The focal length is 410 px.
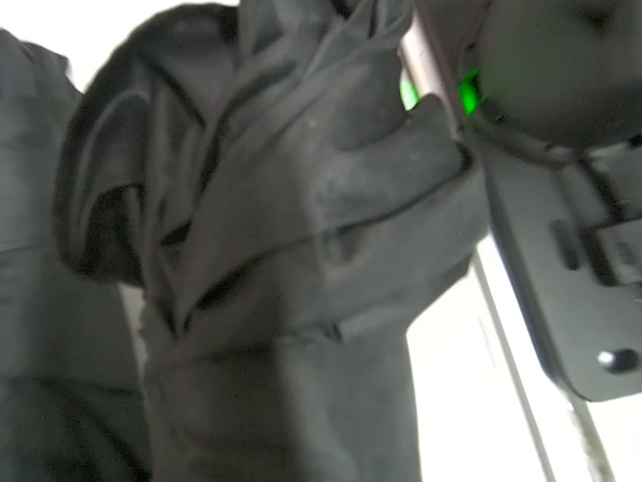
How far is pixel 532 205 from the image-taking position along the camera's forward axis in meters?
0.147

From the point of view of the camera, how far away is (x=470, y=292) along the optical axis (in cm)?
15.5

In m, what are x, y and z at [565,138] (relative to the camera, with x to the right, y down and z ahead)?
(0.071, -0.029, 0.127)

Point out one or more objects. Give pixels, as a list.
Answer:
- black umbrella [272,221]

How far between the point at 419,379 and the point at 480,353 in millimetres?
22

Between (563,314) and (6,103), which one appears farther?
(563,314)

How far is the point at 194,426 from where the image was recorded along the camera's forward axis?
0.061 meters

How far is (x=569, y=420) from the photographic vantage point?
14.6cm

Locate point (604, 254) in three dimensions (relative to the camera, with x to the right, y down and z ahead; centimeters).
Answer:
(9.0, 0.3, 14.4)

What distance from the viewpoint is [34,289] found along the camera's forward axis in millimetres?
115

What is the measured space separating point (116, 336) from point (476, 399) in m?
0.120

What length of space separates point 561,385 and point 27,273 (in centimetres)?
16.8

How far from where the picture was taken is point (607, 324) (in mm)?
143

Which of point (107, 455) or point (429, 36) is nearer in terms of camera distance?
point (107, 455)

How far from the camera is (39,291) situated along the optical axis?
11.6 cm

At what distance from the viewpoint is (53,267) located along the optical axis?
12.0 cm
